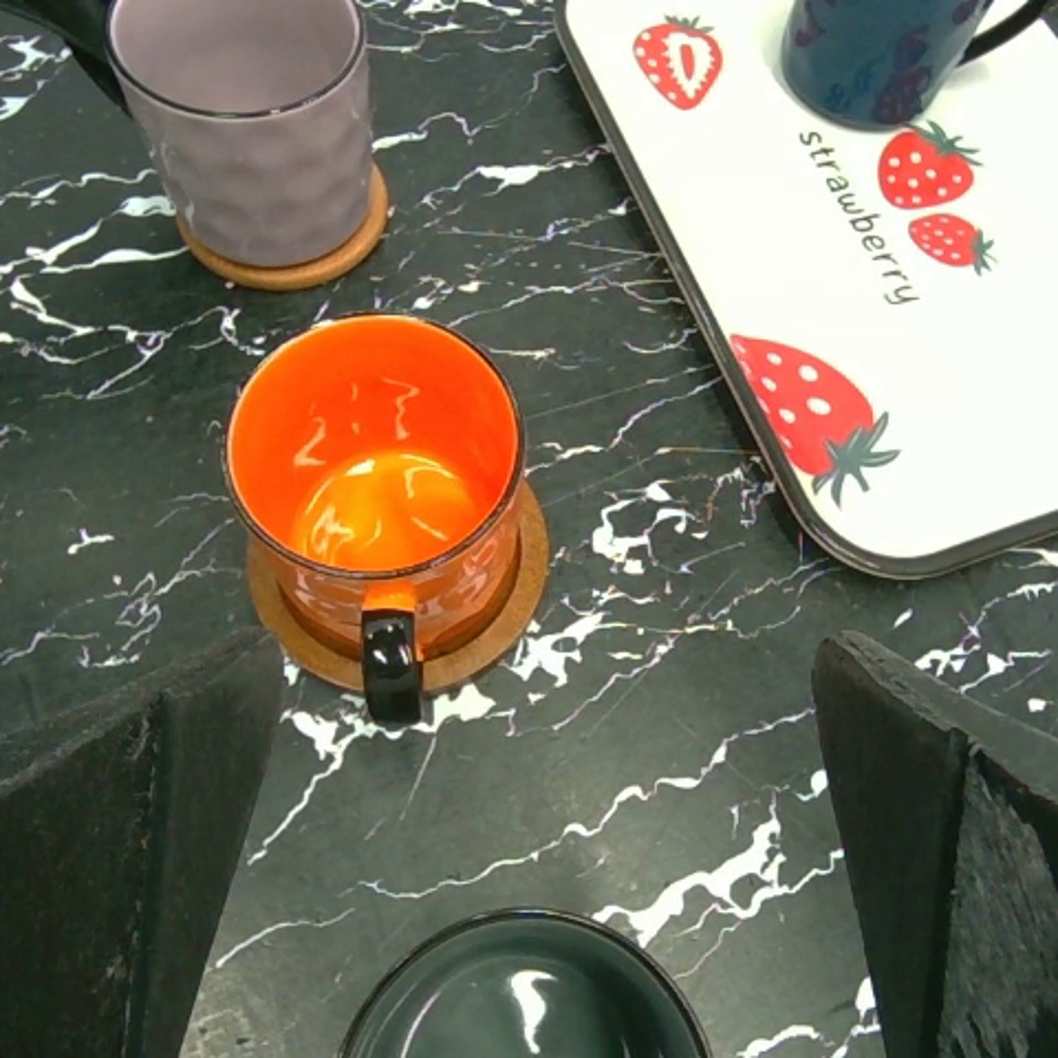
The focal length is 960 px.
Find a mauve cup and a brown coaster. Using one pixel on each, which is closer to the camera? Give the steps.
Mauve cup: pixel (243, 71), depth ~ 34.2 cm
Brown coaster: pixel (320, 270), depth ~ 40.3 cm
Depths: 34.2 < 40.3
Closer: mauve cup
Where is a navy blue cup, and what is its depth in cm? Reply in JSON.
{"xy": [873, 54], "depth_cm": 43.5}
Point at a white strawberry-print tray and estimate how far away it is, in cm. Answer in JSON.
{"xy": [1008, 358], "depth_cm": 42.7}
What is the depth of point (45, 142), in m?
0.424
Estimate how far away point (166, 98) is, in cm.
32.5
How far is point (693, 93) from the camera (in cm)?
47.3
